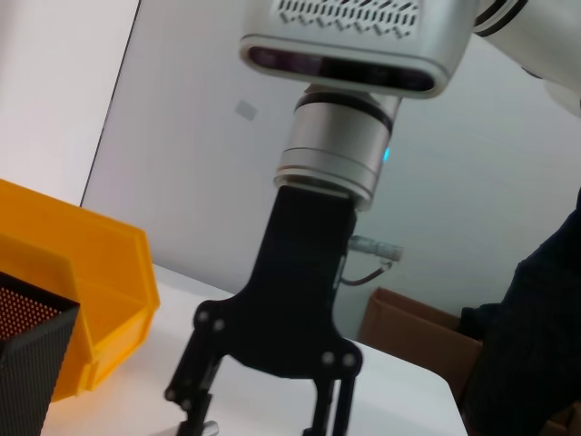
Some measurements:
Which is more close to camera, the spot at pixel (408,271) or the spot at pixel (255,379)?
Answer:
spot at pixel (255,379)
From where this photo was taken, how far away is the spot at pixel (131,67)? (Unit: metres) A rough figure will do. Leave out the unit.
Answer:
0.82
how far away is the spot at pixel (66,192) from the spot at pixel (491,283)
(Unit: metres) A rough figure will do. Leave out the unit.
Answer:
2.15
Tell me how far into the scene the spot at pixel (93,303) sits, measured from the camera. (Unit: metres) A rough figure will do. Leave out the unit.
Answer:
0.48
